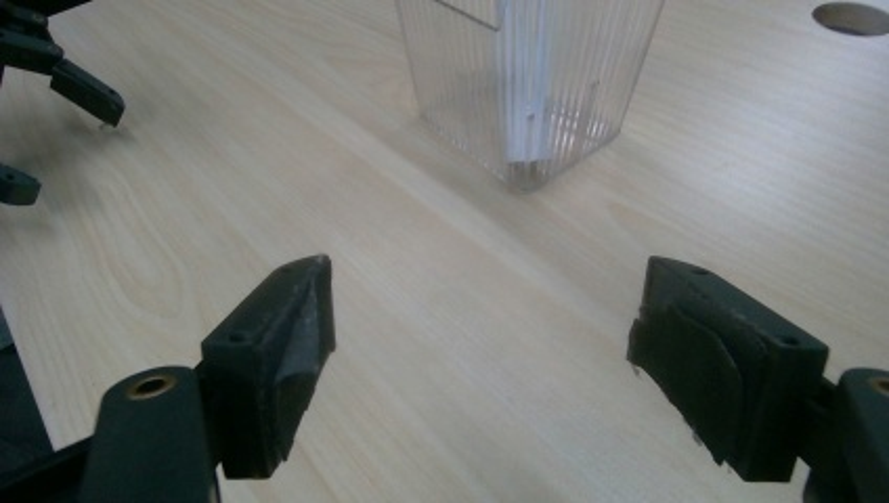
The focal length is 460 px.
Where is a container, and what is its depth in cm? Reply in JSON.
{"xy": [527, 66], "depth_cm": 18.1}
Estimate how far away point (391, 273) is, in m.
0.220
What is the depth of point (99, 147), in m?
0.301
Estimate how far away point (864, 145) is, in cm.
24.3
